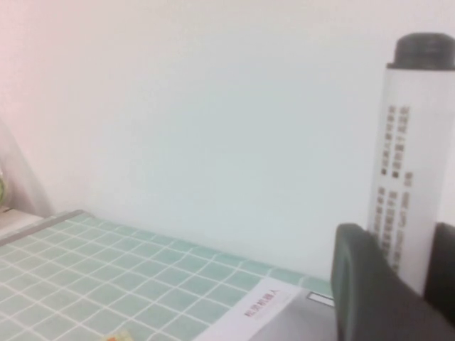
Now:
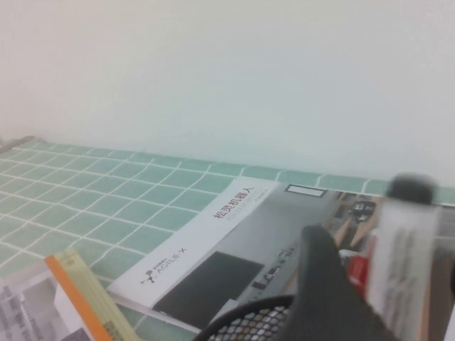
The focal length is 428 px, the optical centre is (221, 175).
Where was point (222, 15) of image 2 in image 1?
[267, 146]
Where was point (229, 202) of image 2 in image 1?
[258, 302]
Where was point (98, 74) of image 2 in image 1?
[154, 171]
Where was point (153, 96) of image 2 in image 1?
[199, 197]
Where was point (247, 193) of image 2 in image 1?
[273, 295]
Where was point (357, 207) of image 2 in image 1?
hidden
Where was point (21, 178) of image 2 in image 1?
[75, 252]
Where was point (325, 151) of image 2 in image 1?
hidden
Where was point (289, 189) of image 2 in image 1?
[310, 296]
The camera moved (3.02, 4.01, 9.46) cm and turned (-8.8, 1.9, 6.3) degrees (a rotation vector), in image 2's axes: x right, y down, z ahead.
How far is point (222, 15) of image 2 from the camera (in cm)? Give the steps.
Match in image 1: (267, 146)
Lens distortion: small
Without the rotation = (267, 146) rotated by (8.8, -1.9, -6.3) degrees = (246, 75)
Disparity in y = 75 - 15 = 60 px
Pixels from centre = 75 - 175 = -100 px
Depth = (focal length * move down - pixels from centre * move ahead) / disparity = (428 * 4.01 - (-100) * 9.46) / 60 = (1716.28 - (-946)) / 60 = 2662.28 / 60 = 44.4 cm
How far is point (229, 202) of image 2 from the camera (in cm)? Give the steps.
Match in image 1: (258, 302)
Lens distortion: small
Without the rotation = (258, 302) rotated by (8.8, -1.9, -6.3) degrees = (252, 229)
Disparity in y = 229 - 202 = 27 px
Pixels from centre = 229 - 175 = 54 px
Depth = (focal length * move down - pixels from centre * move ahead) / disparity = (428 * 4.01 - 54 * 9.46) / 27 = (1716.28 - 510.84) / 27 = 1205.44 / 27 = 44.6 cm
